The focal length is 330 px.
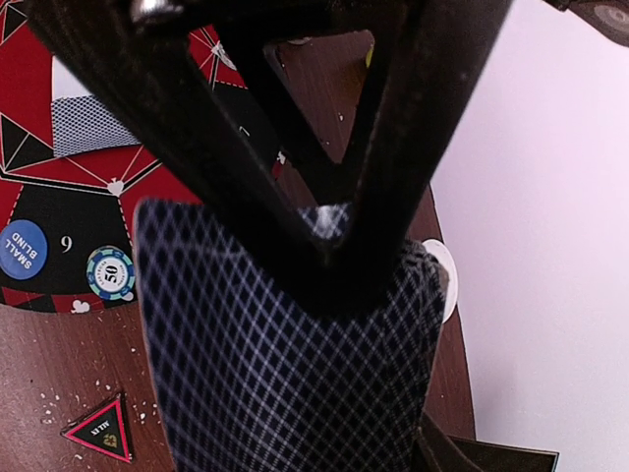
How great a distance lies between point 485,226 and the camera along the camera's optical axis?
506mm

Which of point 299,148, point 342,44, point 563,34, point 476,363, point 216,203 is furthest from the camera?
point 476,363

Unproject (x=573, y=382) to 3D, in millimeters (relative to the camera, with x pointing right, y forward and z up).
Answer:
(429, 410, -250)

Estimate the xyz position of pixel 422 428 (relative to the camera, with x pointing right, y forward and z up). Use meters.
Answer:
(0.025, 0.069, -0.048)

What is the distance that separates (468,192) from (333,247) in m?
0.525

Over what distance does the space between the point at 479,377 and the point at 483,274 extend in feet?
0.675

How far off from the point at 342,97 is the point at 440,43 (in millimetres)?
464

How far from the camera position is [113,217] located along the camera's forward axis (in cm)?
25.2

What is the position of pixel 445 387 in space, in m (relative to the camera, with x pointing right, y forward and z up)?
(0.218, 0.504, -0.265)

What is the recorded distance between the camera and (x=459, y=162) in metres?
0.520

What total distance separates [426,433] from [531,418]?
0.622 metres

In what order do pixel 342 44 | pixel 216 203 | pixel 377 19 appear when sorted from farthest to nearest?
pixel 342 44, pixel 377 19, pixel 216 203

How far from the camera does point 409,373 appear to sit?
0.061 meters

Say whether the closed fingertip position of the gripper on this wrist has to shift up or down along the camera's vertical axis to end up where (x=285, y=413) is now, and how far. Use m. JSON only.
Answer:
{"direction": "up", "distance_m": 0.021}

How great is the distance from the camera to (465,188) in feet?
1.708

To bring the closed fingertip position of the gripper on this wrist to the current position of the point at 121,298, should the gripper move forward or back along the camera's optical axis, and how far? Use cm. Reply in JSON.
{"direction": "forward", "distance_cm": 15.3}

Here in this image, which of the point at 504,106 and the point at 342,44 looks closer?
the point at 504,106

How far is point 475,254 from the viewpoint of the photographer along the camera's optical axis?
0.527 meters

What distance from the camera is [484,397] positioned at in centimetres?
54.1

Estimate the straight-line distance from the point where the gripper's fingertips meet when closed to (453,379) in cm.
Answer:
53.1

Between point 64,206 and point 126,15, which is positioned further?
point 64,206

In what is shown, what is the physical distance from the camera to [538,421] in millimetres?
459

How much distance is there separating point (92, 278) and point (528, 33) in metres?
0.625

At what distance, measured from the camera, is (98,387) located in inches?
8.60

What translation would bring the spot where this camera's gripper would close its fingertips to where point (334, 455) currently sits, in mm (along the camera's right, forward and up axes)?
(2, -32, 8)

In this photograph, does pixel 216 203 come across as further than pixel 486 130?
No

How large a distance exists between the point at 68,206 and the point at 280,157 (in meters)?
0.232
